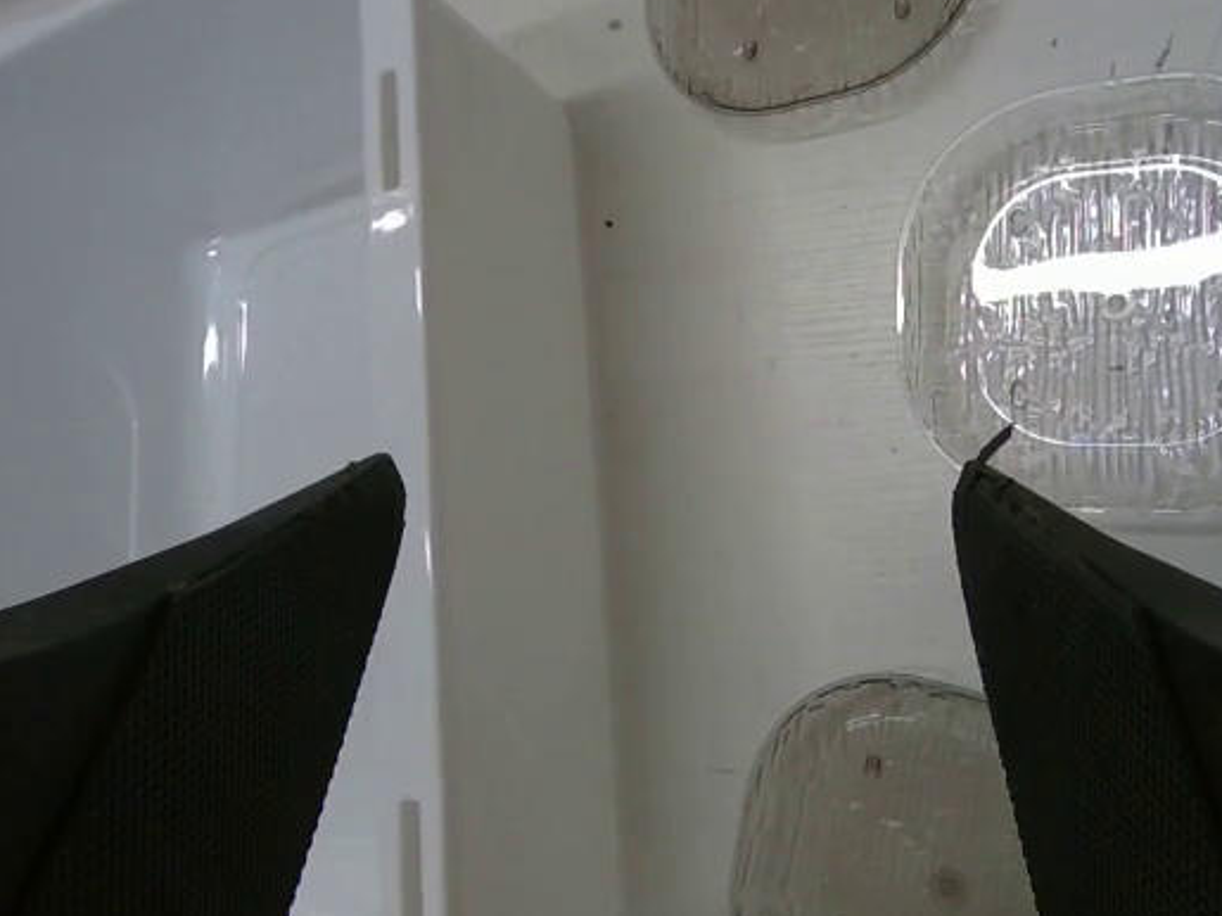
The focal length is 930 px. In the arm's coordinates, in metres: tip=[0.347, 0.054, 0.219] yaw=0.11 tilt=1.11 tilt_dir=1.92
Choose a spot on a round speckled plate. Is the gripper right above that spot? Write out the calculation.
Round speckled plate: pixel (874, 822)
Going straight down, the gripper lands at: (955, 509)
Offset right in the image ≈ -0.032 m
Offset up in the image ≈ -0.110 m
Image right, in the arm's axes = (cos(yaw), sin(yaw)) = (cos(0.11), sin(0.11)) = (0.994, 0.110)
Image up, in the arm's axes = (-sin(yaw), cos(yaw)) = (-0.110, 0.994)
Move = offset right × image right + offset up × image up = -0.032 × (0.994, 0.110) + (-0.110) × (-0.110, 0.994) = (-0.020, -0.113) m
Target = tip + move = (0.347, 0.054) + (-0.020, -0.113) = (0.327, -0.059) m
Distance to move = √((-0.020)² + (-0.113)²) = 0.115 m
Lined up (within 0.02 m)? 0.115 ≥ 0.02, so no
